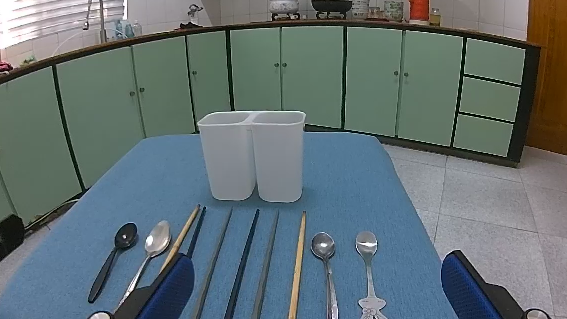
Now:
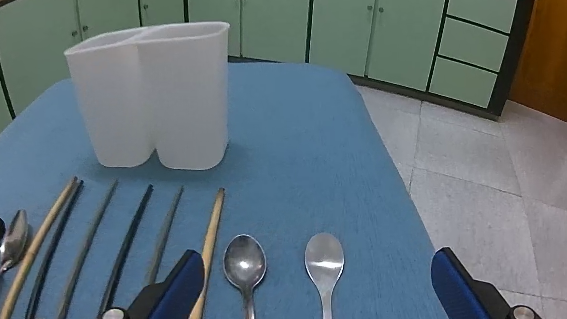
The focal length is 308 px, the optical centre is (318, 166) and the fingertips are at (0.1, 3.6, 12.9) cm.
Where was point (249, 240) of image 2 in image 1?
[324, 235]
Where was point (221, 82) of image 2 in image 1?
[300, 150]
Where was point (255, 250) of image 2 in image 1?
[328, 239]
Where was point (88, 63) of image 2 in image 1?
[213, 134]
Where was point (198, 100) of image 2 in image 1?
[291, 159]
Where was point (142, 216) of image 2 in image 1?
[255, 227]
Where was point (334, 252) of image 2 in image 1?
[371, 239]
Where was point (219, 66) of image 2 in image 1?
[300, 141]
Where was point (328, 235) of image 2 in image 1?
[367, 232]
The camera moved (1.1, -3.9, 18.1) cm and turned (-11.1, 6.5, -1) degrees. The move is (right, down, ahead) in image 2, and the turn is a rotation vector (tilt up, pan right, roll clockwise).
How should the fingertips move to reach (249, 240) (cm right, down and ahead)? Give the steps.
Match in image 1: (324, 235)
Lens distortion: small
Corrected for the turn = (324, 235) rotated by (11.1, -6.5, 1) degrees = (288, 174)
Parallax in y = 174 - 240 = -66 px
Pixels from centre = 174 - 166 = 8 px
Depth = (focal length * move down - pixels from centre * move ahead) / parallax = (308 * (-3.9) - 8 * 18.1) / (-66) = (-1201.2 - 144.8) / (-66) = -1346 / (-66) = 20.4 cm
Right of the camera ≈ -4.7 cm
Down from the camera ≈ 5.1 cm
From the fingertips = (right, down, depth) - fingertips = (-4.7, 5.1, 20.4) - (0.1, 3.6, 12.9) = (-4.8, 1.5, 7.5) cm
Between the fingers? no
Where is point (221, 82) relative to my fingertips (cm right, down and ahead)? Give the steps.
Match in image 1: (300, 150)
Lens distortion: too large to triangulate
Depth ≈ 23.2 cm
Right of the camera ≈ -7.7 cm
Down from the camera ≈ -6.7 cm
From the fingertips = (right, down, depth) - fingertips = (-7.7, -6.7, 23.2) - (0.1, 3.6, 12.9) = (-7.8, -10.3, 10.3) cm
Between the fingers? no
